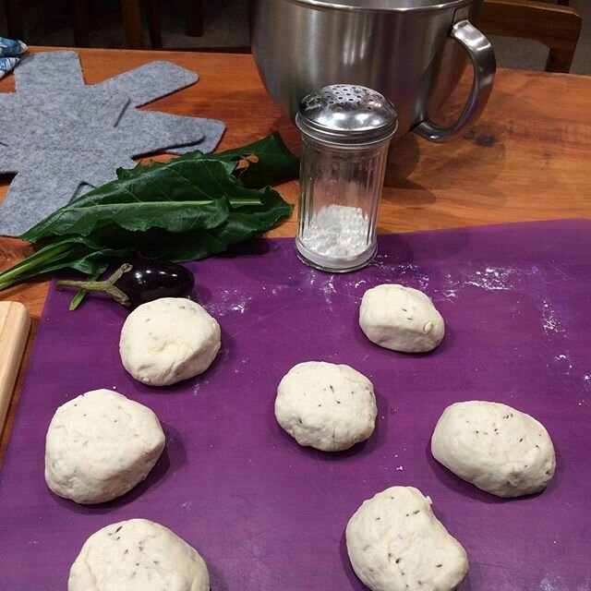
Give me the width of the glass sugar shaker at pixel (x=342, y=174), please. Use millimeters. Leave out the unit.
66
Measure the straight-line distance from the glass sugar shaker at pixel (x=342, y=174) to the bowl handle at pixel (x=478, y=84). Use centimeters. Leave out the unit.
13.2
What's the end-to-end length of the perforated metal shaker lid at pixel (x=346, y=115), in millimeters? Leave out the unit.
75
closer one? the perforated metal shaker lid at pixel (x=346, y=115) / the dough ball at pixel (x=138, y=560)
dough ball
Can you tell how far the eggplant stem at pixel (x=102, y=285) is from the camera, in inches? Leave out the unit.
29.1
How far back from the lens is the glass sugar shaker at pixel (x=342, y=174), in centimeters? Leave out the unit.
77.7
